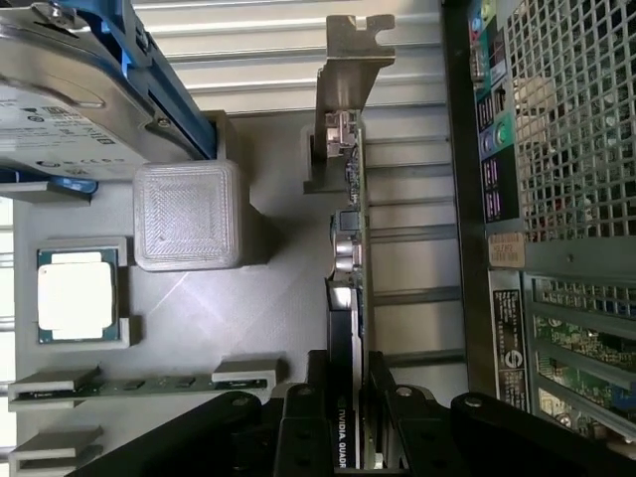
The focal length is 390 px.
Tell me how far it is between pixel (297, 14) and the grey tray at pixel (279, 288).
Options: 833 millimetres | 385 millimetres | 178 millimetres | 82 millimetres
178 millimetres
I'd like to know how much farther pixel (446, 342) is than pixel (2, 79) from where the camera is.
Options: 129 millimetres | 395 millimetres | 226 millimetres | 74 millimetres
129 millimetres
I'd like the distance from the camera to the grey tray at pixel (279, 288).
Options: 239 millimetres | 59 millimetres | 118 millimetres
239 millimetres
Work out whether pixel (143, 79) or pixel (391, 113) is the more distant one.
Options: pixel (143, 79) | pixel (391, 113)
pixel (391, 113)
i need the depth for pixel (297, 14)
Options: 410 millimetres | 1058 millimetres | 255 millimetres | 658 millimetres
255 millimetres
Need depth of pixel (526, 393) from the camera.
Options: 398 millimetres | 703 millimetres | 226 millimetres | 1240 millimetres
226 millimetres
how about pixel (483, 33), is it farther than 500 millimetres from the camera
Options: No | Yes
No
